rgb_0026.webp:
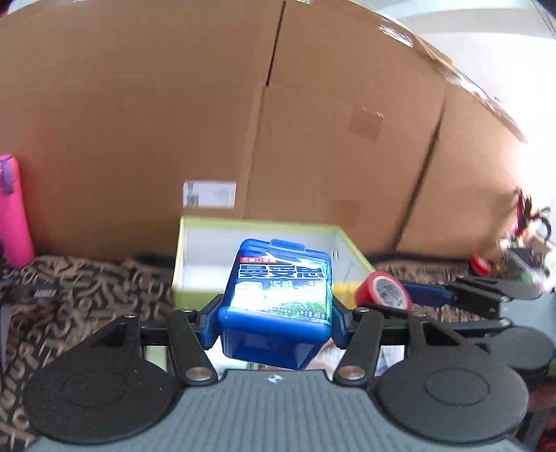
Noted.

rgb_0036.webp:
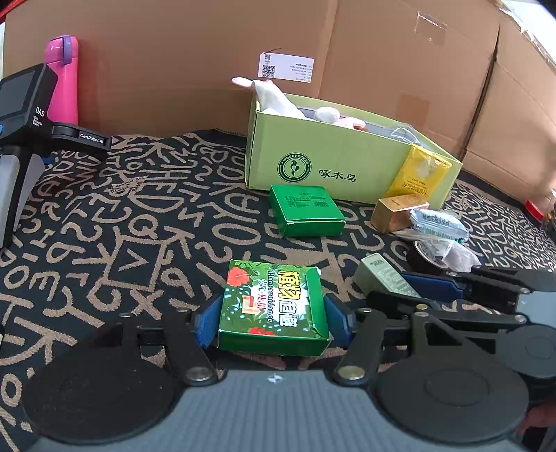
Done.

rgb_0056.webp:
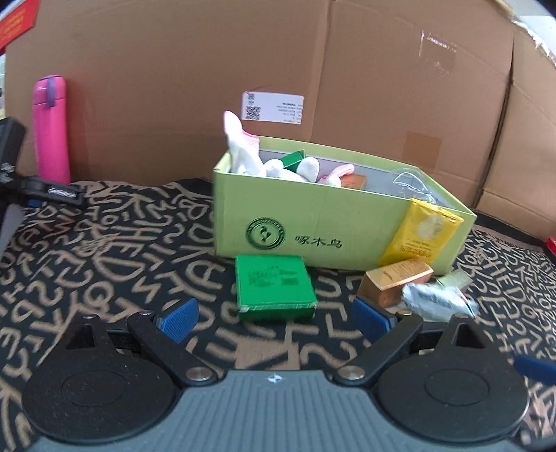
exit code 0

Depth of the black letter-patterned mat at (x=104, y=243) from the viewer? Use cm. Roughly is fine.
About 24 centimetres
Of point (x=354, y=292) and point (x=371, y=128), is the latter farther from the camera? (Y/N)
Y
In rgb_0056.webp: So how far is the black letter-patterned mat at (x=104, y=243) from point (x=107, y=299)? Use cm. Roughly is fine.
About 9 centimetres
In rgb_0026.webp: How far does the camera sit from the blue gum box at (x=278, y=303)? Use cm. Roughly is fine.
About 11 centimetres
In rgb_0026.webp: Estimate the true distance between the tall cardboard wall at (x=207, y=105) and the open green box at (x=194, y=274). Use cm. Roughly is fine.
About 27 centimetres
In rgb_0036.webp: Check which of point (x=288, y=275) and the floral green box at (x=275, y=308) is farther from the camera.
Point (x=288, y=275)
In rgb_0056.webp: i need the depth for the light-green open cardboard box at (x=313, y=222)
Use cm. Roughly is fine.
About 23 centimetres
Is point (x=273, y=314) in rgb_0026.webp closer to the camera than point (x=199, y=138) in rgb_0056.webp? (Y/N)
Y
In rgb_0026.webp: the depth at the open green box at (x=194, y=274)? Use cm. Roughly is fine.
About 42 centimetres
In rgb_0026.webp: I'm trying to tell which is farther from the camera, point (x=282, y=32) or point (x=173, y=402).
Point (x=282, y=32)
